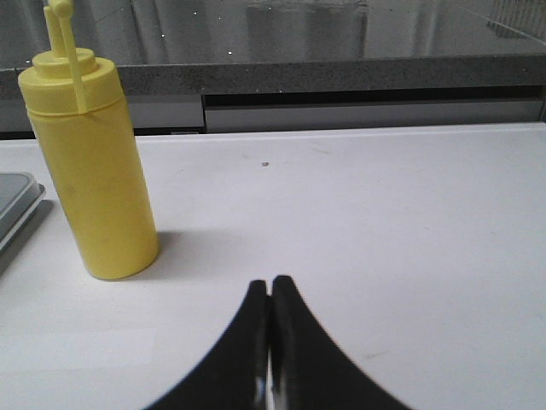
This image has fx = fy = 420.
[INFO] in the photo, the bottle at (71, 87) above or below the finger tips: above
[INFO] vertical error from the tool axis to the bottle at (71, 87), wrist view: up by 4 centimetres
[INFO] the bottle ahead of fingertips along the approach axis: 16 centimetres
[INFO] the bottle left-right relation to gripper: left
